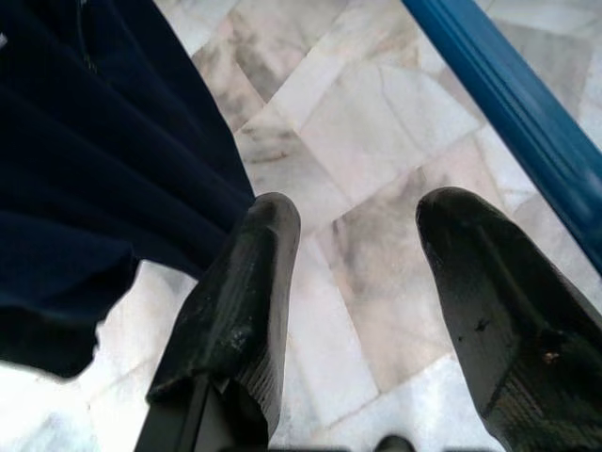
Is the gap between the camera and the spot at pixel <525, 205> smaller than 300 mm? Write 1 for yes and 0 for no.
0
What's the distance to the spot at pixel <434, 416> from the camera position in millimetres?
590 mm
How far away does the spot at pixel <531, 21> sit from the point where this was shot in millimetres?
799 mm
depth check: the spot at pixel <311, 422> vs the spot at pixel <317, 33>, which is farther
the spot at pixel <317, 33>
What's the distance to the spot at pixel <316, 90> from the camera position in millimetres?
853 mm
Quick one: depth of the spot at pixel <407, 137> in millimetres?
756 mm
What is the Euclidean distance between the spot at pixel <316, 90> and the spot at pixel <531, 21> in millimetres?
475 mm
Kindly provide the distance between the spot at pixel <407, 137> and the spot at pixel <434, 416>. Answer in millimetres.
502 mm
